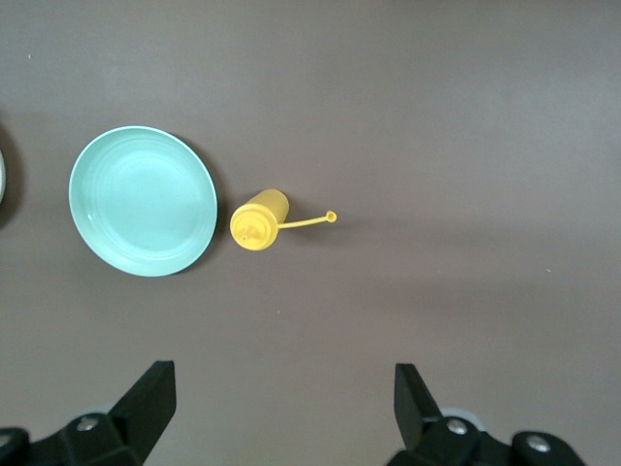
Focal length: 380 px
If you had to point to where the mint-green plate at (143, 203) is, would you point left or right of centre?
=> Left
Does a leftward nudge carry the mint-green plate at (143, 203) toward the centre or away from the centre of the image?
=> Away from the centre
